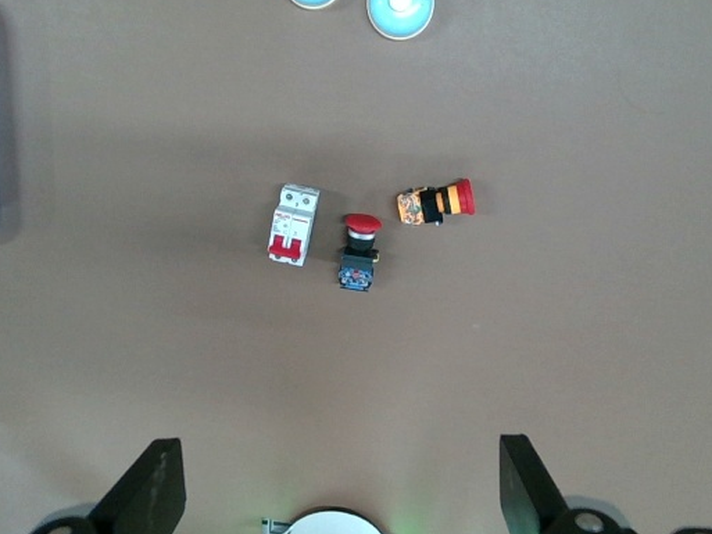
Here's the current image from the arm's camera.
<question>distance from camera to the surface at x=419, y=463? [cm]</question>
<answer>approx. 68 centimeters</answer>
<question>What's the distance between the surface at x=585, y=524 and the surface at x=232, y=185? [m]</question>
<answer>approx. 0.53 meters</answer>
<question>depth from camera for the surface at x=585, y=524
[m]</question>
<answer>approx. 0.10 meters</answer>
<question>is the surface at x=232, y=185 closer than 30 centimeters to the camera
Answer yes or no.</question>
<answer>no</answer>
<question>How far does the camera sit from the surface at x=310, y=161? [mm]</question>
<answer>approx. 567 millimeters</answer>
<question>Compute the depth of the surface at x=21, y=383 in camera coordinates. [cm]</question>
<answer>approx. 69 centimeters</answer>
